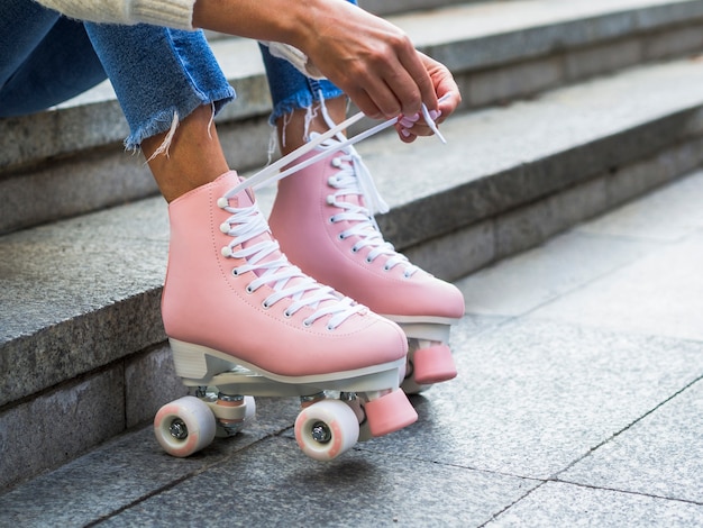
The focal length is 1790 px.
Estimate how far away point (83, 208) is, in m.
2.536
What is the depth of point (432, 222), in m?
2.633
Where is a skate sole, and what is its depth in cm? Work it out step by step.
Location: (276, 383)
Opposite edges: (175, 365), (398, 383)
Size in pixels = sqrt((398 - 175)^2 + (383 - 365)^2) = 224 px
True size ≈ 24.0 cm
Distance = focal length * true size / size in pixels = 1790 * 24.0 / 224 = 191.8 cm
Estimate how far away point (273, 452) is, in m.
1.970
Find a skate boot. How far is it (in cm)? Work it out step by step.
Location: (268, 336)
Opposite edges: (170, 206), (367, 435)
Size in pixels = sqrt((367 - 170)^2 + (435 - 206)^2) = 302 px
True size ≈ 32.0 cm
Distance = focal length * true size / size in pixels = 1790 * 32.0 / 302 = 189.7 cm
